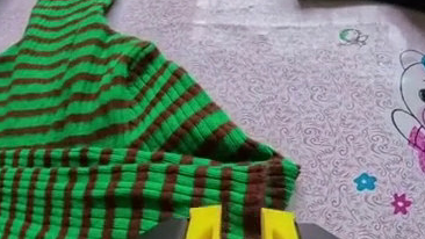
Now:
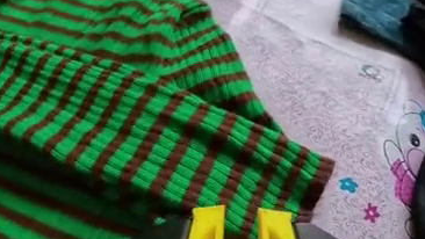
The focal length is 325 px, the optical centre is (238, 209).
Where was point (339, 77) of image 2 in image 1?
[318, 57]
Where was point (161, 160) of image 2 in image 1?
out of view
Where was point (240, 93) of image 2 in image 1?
[214, 130]
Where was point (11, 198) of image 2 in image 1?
out of view
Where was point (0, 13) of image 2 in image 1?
out of view
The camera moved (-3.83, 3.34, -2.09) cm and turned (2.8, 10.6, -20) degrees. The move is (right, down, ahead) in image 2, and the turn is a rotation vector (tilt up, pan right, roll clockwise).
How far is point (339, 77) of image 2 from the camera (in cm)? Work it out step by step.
In image 1: (318, 57)
Lens distortion: too large to triangulate
Depth: about 26.8 cm
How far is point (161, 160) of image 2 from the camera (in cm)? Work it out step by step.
In image 1: out of view, so can't triangulate
Depth: about 19.4 cm
